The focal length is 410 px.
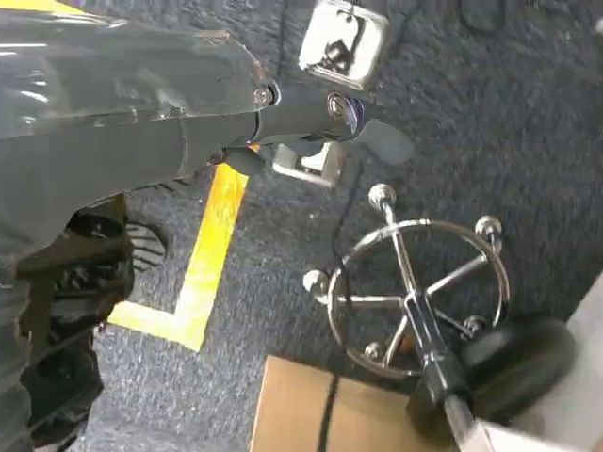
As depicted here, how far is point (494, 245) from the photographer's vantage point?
722 mm

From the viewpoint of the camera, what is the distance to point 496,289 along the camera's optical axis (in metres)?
0.81

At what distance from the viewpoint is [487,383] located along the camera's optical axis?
2.081 ft

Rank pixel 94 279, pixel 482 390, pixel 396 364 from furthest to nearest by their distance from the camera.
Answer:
1. pixel 396 364
2. pixel 482 390
3. pixel 94 279

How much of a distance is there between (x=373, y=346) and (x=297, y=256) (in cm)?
25.7

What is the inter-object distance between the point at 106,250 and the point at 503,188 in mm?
662

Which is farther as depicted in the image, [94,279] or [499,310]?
[499,310]

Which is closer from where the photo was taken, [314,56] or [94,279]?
[94,279]

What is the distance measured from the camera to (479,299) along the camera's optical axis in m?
0.81

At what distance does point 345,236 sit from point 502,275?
0.923 ft

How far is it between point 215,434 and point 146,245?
492 millimetres

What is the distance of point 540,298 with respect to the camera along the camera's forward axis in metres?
0.80

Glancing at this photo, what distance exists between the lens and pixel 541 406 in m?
0.81

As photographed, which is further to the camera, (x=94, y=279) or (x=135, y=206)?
(x=135, y=206)

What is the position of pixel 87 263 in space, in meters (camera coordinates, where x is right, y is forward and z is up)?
(-0.172, 0.332, -0.030)

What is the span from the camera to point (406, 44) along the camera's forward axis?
66.0cm

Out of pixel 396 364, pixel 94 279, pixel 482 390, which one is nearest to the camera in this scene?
pixel 94 279

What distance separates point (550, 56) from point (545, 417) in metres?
0.68

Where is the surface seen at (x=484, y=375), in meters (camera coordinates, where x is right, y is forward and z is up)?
(0.288, 0.632, -0.235)

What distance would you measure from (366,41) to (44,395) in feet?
2.09

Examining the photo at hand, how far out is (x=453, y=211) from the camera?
2.464ft

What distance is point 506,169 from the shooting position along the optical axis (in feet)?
2.37

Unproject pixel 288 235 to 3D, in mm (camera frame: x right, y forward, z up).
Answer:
(-24, 781, -19)
